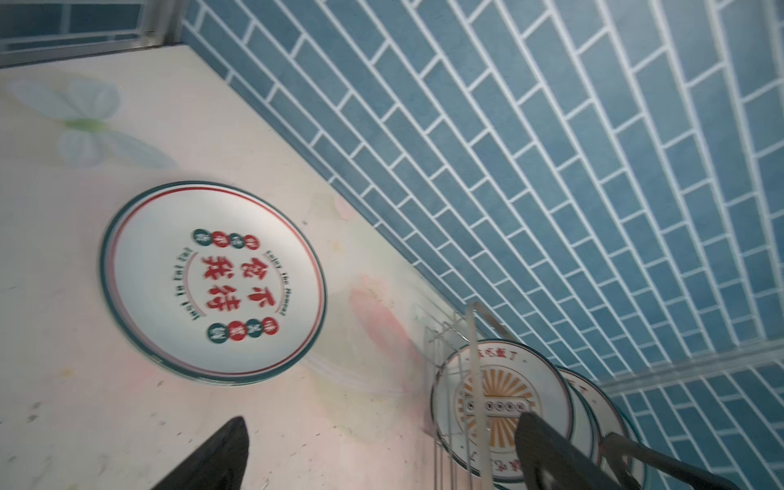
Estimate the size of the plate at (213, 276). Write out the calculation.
True span ≈ 19.6 cm
Opposite edges: (193, 378), (232, 187)
Span in the image = √((232 - 193)² + (378 - 187)²) = 195 px
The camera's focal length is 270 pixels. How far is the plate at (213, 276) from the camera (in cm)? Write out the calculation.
Distance = focal length × true span / span in the image = 270 × 19.6 / 195 = 27.1 cm
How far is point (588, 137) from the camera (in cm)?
41.8
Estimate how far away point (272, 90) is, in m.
0.45
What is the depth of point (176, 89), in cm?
35.7
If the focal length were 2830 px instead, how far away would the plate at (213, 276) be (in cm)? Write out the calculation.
Distance = focal length × true span / span in the image = 2830 × 19.6 / 195 = 284.5 cm
